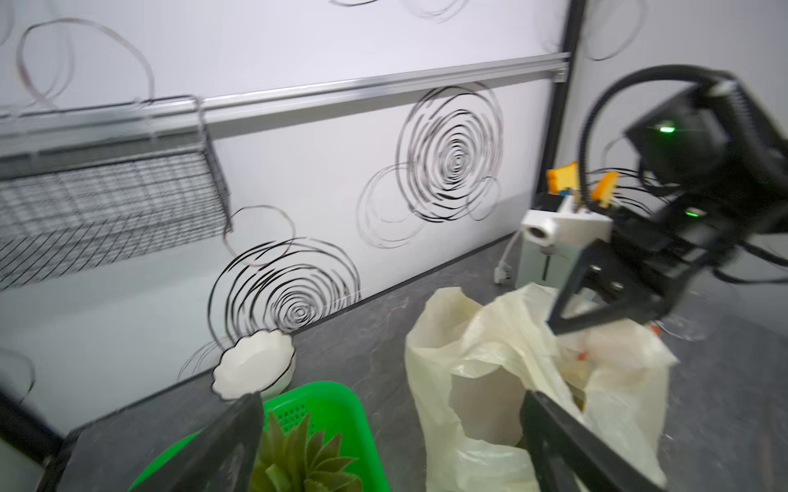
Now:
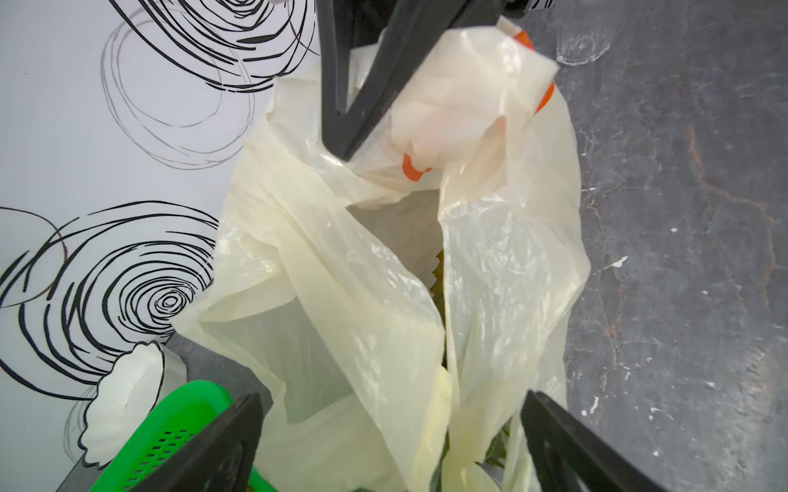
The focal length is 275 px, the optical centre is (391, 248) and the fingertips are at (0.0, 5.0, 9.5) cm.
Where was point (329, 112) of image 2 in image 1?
[556, 313]
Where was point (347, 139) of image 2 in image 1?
[563, 331]
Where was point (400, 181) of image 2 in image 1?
[571, 356]
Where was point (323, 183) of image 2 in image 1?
[541, 338]
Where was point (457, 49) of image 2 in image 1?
[633, 331]
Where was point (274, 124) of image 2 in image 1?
[524, 300]
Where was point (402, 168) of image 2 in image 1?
[579, 354]
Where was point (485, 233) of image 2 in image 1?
[610, 414]
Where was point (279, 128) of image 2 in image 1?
[526, 303]
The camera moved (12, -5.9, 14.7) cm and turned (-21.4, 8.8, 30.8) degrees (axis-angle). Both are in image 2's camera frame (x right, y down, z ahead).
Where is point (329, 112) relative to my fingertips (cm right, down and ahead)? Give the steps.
Same point in image 1: (556, 313)
Lens distortion: small
Corrected for the turn = (556, 313) rotated by (21.4, -8.8, -30.8) degrees = (492, 133)
Parallax in x = 492 - 329 = 163 px
Pixels from centre = 492 - 391 = 101 px
Depth = (focal length · move right - pixels from centre · move ahead) / parallax = (275 · 12 - 101 · 14.7) / 163 = (3300 - 1484.7) / 163 = 1815.3 / 163 = 11.1 cm
Right of the camera ≈ -2.5 cm
Down from the camera ≈ -5.2 cm
From the fingertips = (right, down, depth) - fingertips = (-2.5, -5.2, 11.1) - (0.0, 5.0, 9.5) = (-2.5, -10.2, 1.6) cm
Between the fingers? no
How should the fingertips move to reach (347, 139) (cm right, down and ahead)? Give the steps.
Same point in image 1: (563, 331)
Lens distortion: small
Corrected for the turn = (563, 331) rotated by (21.4, -8.8, -30.8) degrees = (503, 146)
Parallax in x = 503 - 347 = 156 px
Pixels from centre = 503 - 391 = 112 px
Depth = (focal length · move right - pixels from centre · move ahead) / parallax = (275 · 12 - 112 · 14.7) / 156 = (3300 - 1646.4) / 156 = 1653.6 / 156 = 10.6 cm
Right of the camera ≈ -1.7 cm
Down from the camera ≈ -3.9 cm
From the fingertips = (right, down, depth) - fingertips = (-1.7, -3.9, 10.6) - (0.0, 5.0, 9.5) = (-1.7, -8.9, 1.1) cm
Between the fingers? no
